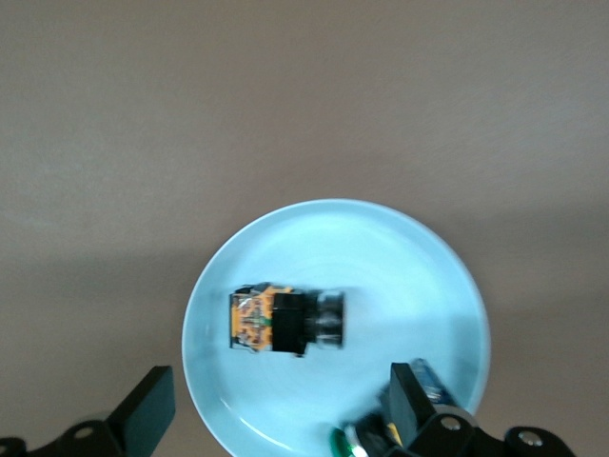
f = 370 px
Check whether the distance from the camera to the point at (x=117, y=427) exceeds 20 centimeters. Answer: No.
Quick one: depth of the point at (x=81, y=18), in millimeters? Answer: Around 229 millimeters.
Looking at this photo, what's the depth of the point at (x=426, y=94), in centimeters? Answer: Its depth is about 22.5 centimeters.
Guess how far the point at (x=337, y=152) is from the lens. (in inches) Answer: Roughly 9.0 inches from the viewpoint.
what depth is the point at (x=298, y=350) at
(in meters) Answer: Looks like 0.208 meters.
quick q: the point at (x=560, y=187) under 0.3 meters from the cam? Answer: Yes.
